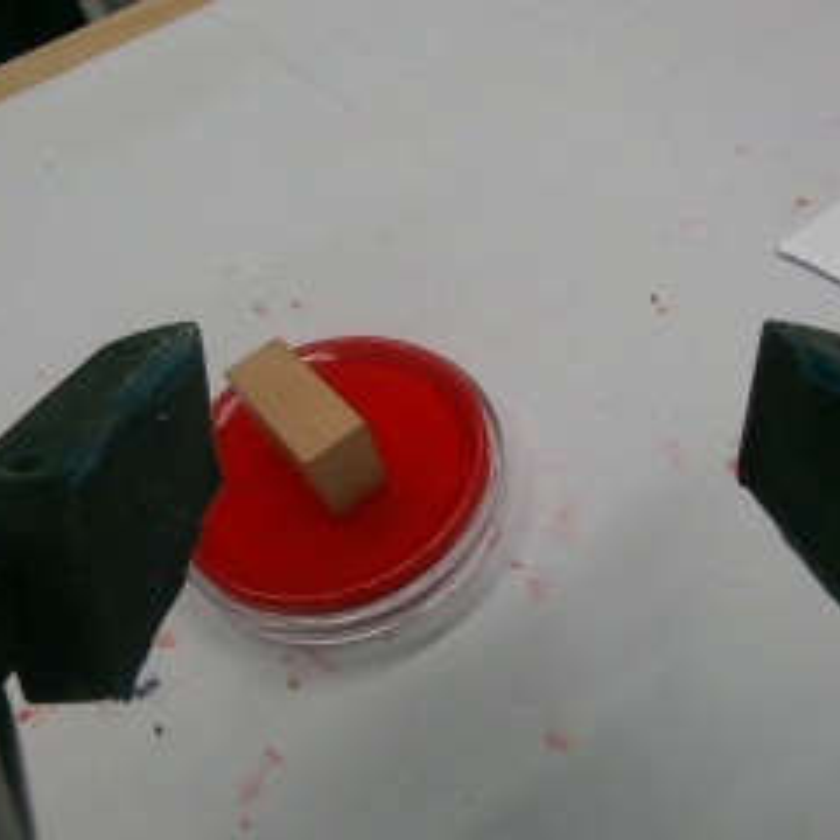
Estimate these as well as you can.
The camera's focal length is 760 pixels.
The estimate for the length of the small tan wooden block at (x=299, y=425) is four centimetres.
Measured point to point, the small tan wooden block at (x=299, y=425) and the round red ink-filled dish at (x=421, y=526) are three centimetres apart.
